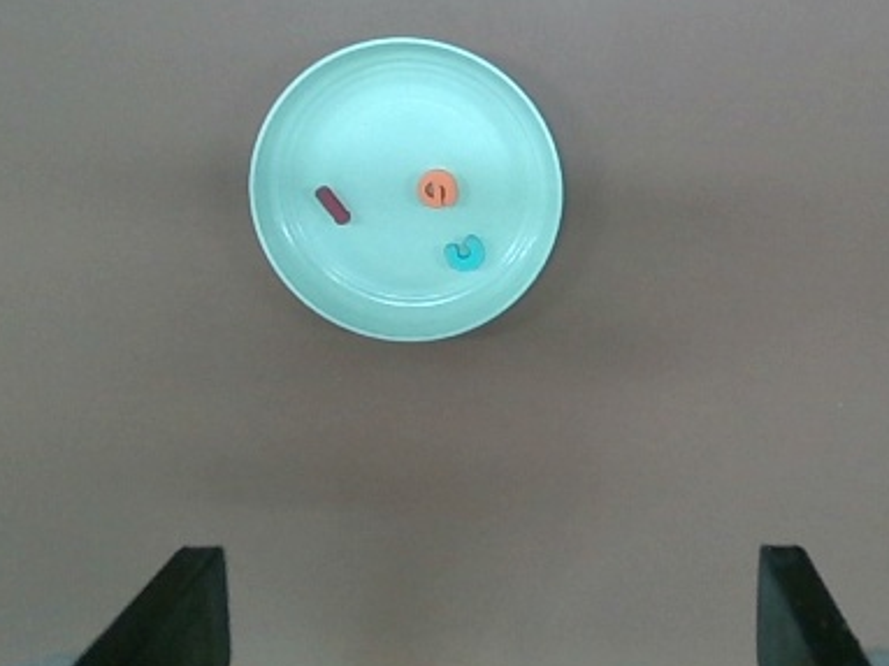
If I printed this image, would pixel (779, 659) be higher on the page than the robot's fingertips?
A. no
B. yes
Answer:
A
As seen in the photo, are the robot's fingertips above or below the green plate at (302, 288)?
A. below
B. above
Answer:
A
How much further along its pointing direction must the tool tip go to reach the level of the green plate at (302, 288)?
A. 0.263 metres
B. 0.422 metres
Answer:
B
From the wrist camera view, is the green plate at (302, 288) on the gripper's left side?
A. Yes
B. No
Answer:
A
